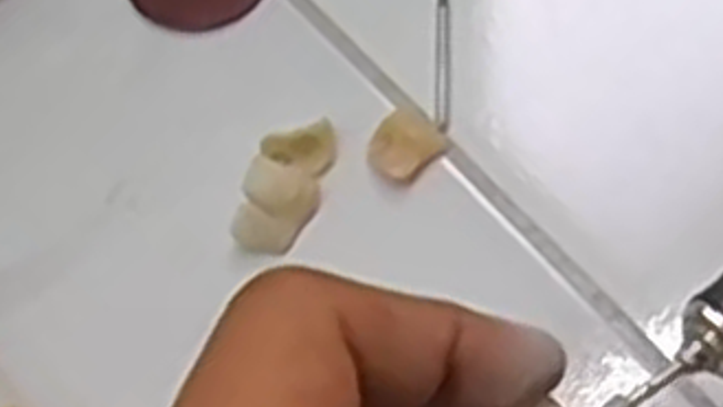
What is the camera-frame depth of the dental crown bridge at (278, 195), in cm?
28.6
